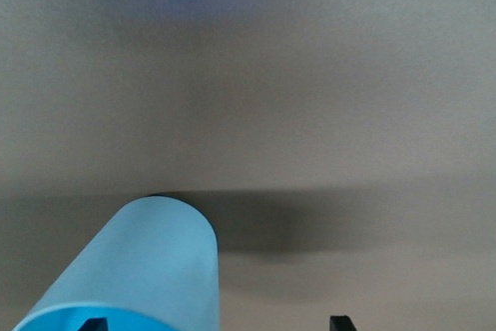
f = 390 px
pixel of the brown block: can't see any brown block
